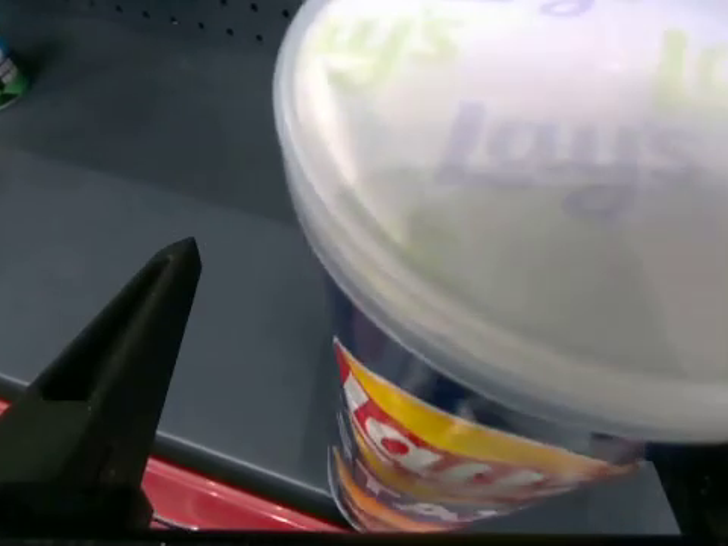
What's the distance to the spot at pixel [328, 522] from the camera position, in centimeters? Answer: 21.5
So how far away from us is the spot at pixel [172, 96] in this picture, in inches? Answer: 14.4
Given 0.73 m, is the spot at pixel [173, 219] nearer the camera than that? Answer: yes
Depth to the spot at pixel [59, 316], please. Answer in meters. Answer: 0.261
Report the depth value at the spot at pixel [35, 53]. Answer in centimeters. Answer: 38.7
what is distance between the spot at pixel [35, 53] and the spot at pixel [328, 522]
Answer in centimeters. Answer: 40.9
